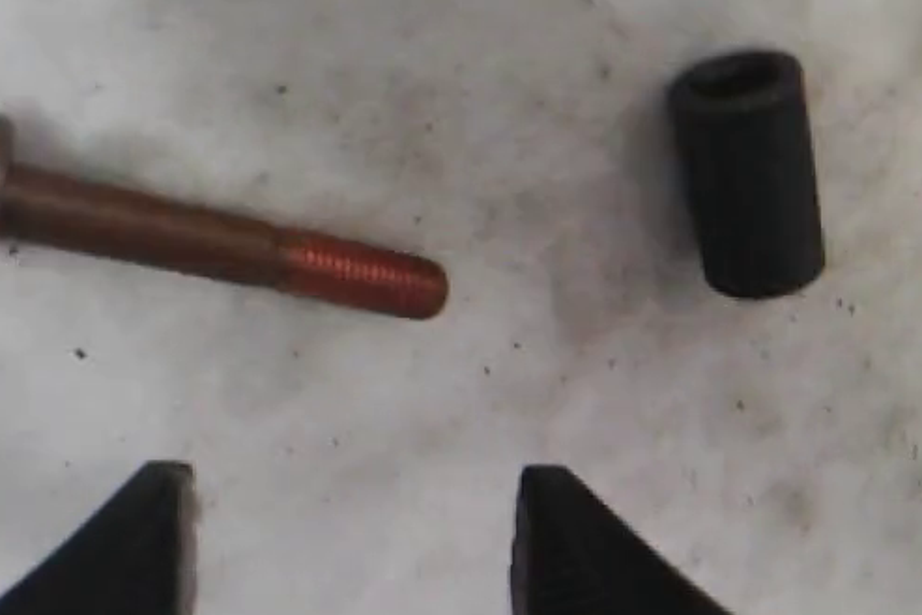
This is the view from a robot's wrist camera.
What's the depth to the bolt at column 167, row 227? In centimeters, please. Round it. 12
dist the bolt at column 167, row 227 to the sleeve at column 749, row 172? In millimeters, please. 83
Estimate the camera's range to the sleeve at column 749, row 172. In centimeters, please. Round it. 13
